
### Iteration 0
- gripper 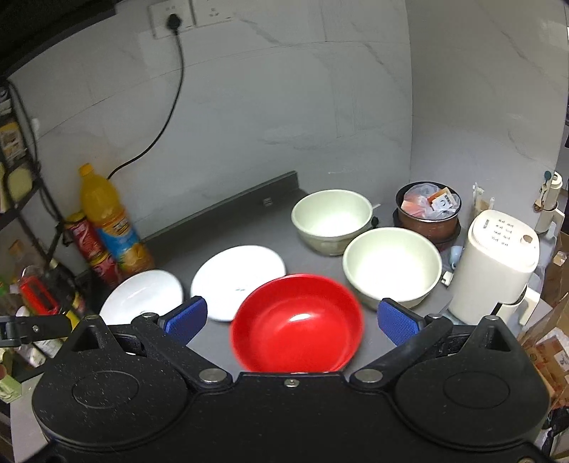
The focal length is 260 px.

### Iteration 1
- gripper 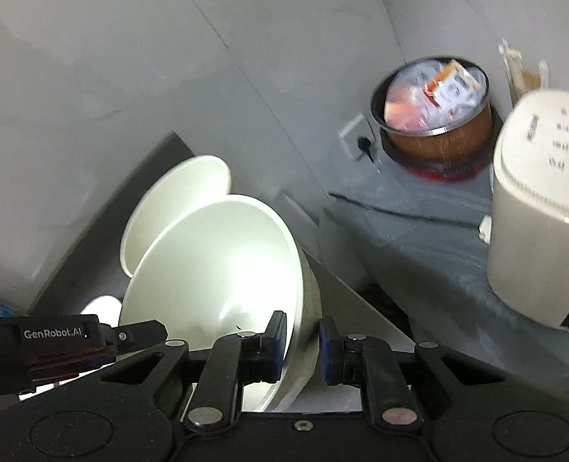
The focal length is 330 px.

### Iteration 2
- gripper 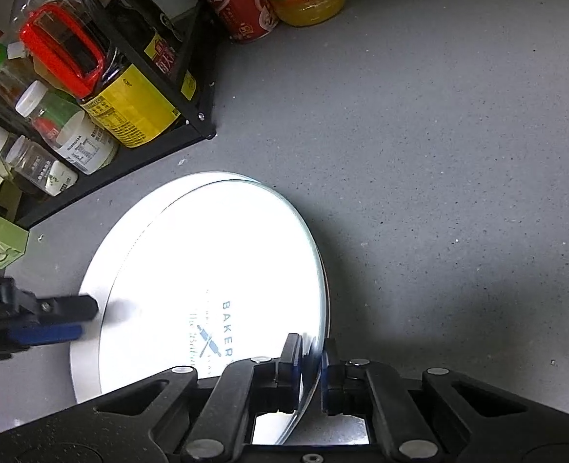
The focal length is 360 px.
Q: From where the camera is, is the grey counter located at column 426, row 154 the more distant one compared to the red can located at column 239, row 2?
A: no
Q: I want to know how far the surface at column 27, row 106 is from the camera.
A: about 280mm
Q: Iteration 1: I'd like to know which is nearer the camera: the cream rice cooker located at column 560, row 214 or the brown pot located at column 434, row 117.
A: the cream rice cooker
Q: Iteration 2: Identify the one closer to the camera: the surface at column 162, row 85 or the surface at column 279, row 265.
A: the surface at column 279, row 265
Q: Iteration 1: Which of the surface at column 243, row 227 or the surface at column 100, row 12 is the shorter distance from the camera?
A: the surface at column 243, row 227
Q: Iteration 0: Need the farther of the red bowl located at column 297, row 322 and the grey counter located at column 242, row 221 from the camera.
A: the grey counter
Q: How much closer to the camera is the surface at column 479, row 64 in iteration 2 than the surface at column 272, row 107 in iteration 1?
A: 362mm
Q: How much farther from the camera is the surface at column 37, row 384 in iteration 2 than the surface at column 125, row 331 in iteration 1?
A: 135mm
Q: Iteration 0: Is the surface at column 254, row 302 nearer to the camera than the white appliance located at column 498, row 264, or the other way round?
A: the surface at column 254, row 302
